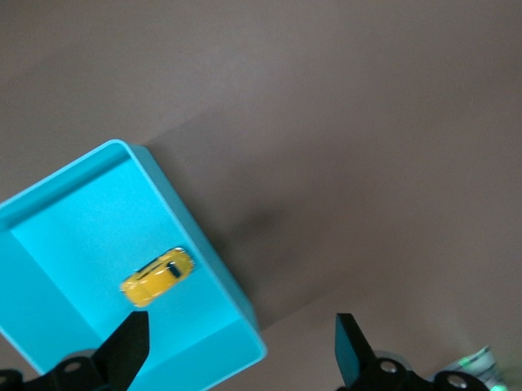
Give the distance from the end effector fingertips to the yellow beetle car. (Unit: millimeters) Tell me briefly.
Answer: 277 mm away.
